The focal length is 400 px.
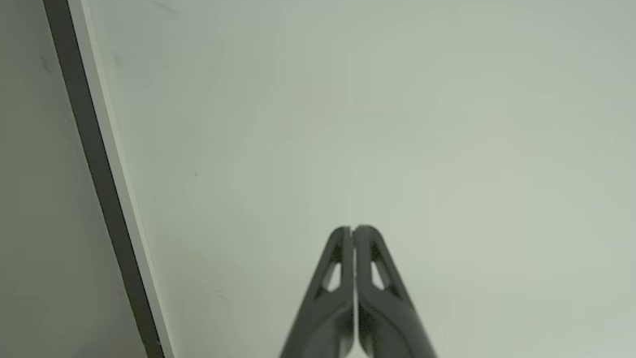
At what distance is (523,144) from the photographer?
650mm

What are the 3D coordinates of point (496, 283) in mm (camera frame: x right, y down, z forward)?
(361, 212, 759)

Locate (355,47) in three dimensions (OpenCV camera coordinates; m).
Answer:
(0.059, -0.202, 0.623)

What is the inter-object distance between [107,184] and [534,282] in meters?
0.846

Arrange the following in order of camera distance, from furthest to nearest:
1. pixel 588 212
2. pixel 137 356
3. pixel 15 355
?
pixel 137 356, pixel 588 212, pixel 15 355

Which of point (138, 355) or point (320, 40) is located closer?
point (320, 40)

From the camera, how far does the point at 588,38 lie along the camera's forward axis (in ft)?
1.902

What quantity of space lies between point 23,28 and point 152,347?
0.682 m

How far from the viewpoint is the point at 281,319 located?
0.843 metres

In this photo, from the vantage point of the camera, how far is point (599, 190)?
66.3 cm

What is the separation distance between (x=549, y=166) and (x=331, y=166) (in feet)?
1.244

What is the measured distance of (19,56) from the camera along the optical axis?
0.611m

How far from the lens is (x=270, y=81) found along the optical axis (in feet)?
2.151

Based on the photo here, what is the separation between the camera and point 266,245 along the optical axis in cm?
77.6

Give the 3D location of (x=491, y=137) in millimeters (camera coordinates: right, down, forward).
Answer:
(292, -70, 653)

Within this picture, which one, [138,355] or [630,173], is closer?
[630,173]

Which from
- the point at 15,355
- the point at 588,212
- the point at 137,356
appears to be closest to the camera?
the point at 15,355

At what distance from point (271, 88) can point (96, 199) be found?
0.410 meters

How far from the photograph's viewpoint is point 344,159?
2.275ft

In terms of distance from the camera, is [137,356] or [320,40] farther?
[137,356]

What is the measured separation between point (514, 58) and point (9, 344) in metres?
0.866

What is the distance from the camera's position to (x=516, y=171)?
2.195ft

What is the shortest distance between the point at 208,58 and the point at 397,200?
39.7cm
